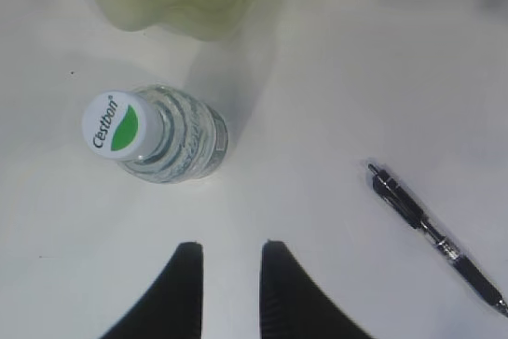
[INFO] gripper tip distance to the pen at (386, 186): 258 millimeters
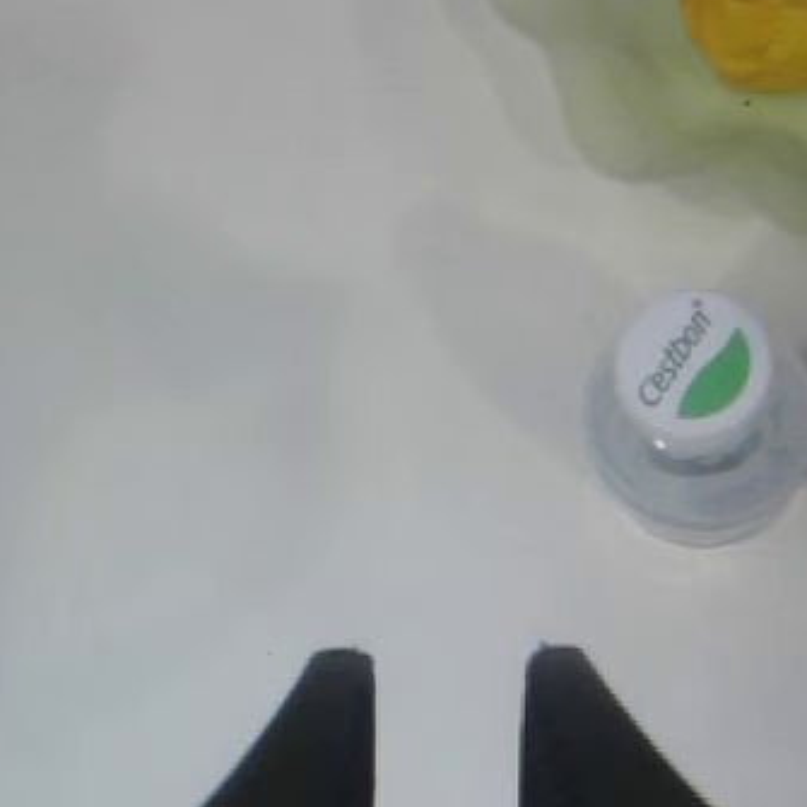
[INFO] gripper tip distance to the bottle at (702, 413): 135 millimeters
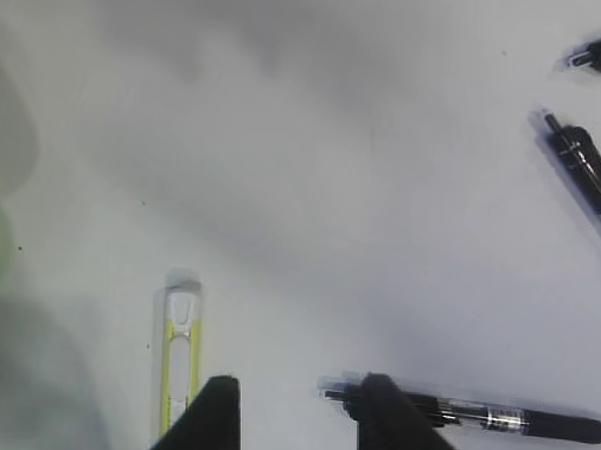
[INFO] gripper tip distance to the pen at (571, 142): 201 millimeters
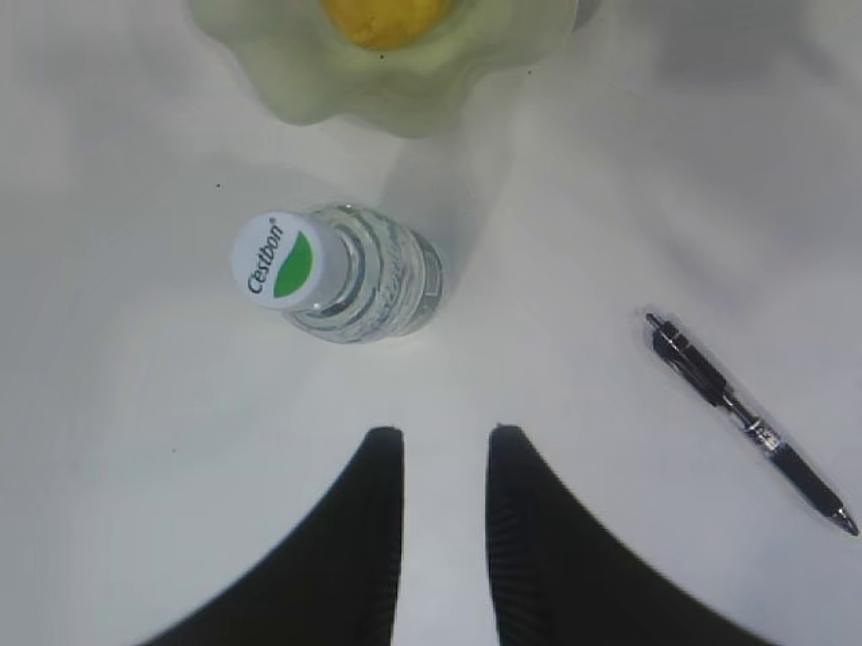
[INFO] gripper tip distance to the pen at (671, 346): 255 millimeters
